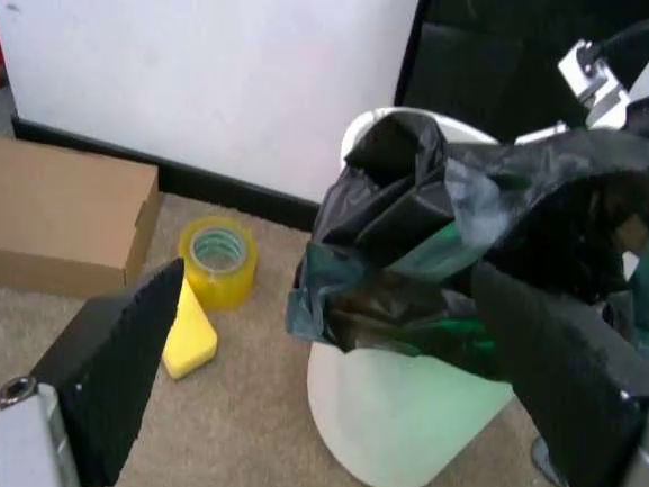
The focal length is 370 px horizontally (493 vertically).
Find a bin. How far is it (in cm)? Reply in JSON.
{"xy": [399, 416], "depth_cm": 36.4}
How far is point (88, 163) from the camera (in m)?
0.586
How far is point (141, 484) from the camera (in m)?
0.402
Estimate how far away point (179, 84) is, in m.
0.582
